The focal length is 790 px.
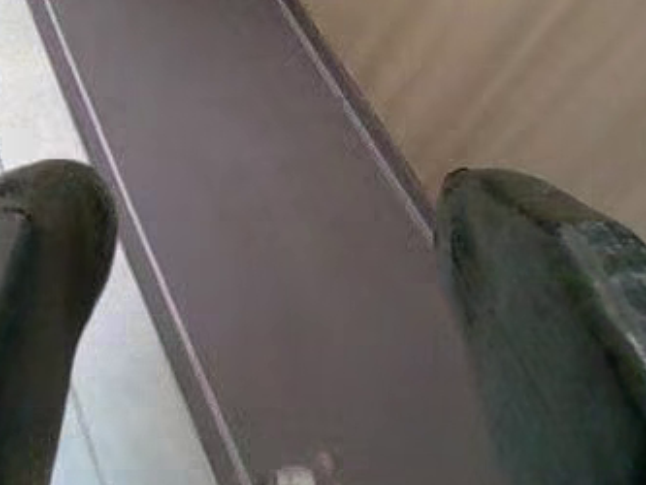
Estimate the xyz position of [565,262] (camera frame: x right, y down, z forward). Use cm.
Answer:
(2.1, 0.2, 7.4)

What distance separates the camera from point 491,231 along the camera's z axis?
87mm

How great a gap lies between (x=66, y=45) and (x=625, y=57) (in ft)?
2.486

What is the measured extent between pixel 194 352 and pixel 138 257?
0.140m

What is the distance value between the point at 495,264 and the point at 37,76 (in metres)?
1.131

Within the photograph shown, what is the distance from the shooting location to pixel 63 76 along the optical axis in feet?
3.633

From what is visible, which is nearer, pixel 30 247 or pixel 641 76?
pixel 30 247

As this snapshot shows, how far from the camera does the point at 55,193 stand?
0.083 metres

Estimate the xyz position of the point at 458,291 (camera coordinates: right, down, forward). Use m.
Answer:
(0.016, 0.006, 0.098)

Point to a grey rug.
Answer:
(258, 249)

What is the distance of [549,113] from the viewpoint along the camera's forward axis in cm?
107.1

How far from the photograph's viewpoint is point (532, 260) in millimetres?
79

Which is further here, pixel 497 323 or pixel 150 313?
pixel 150 313

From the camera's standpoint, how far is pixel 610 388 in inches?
2.64

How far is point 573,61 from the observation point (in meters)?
1.026

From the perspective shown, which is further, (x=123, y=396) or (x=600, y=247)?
(x=123, y=396)

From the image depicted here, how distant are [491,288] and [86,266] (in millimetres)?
44

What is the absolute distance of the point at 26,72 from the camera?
1.095 m
